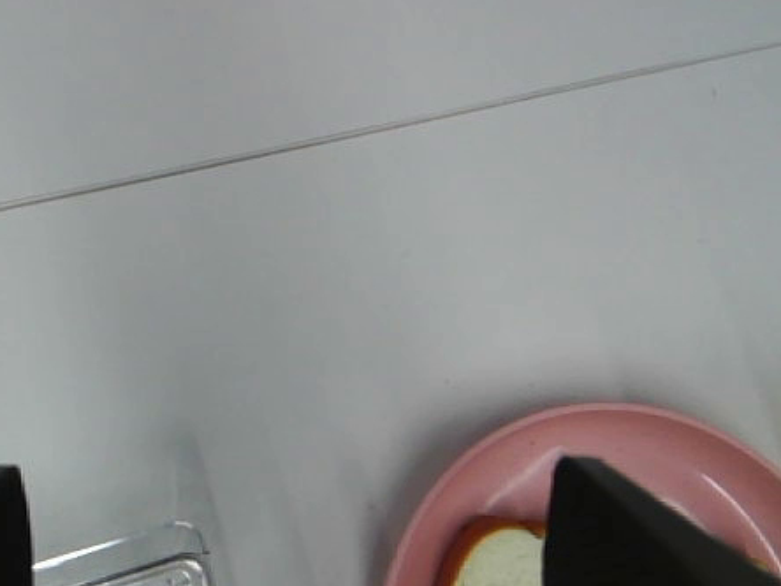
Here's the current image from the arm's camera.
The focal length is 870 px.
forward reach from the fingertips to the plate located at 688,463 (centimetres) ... 17.3
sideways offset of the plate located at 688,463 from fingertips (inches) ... 5.9 to the right
